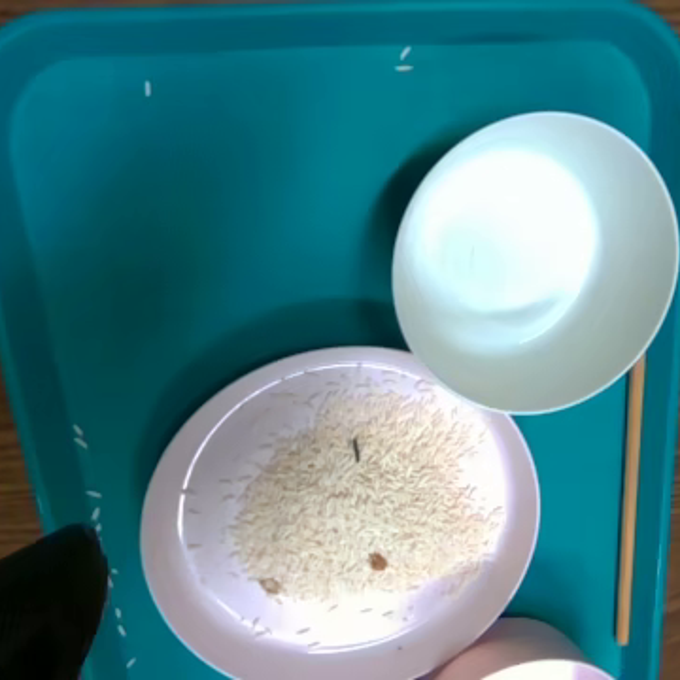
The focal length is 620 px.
gripper tip distance to the wooden stick at (631, 437) = 257 mm
